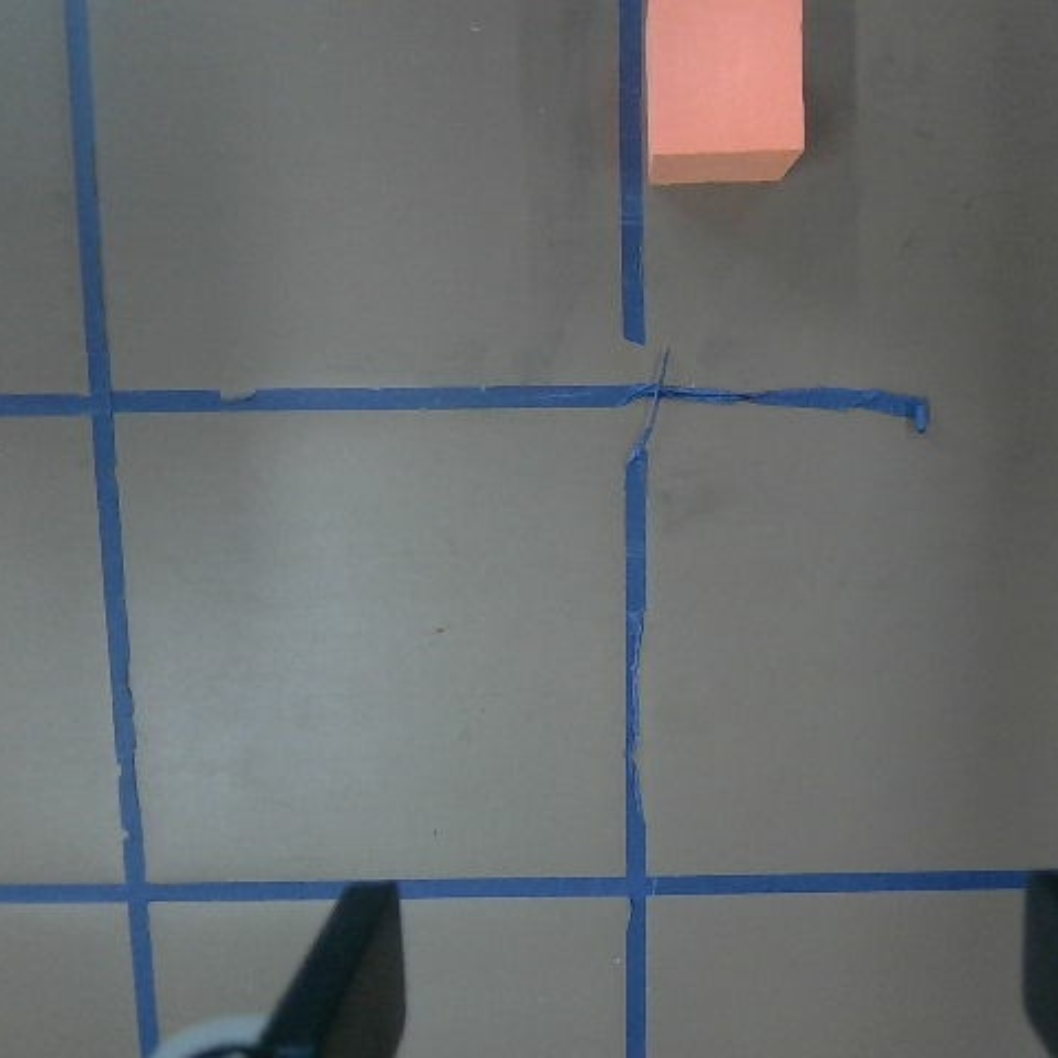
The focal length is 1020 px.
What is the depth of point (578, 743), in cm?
49.7
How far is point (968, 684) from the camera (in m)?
0.495
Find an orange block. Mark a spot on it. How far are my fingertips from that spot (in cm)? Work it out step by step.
Where the fingertips would meet: pixel (706, 900), depth: about 16.0 cm
Orange block: pixel (721, 56), depth: about 39.7 cm
Ahead = object depth - fingertip depth = 39.7 - 16.0 = 23.7 cm
Right of the fingertips: about 2.4 cm
Down from the fingertips: about -24.3 cm
Straight-line distance = sqrt(ahead^2 + right^2 + down^2) = sqrt(23.7^2 + 2.4^2 + (-24.3)^2) = 34.0 cm
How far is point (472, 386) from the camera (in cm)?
47.1
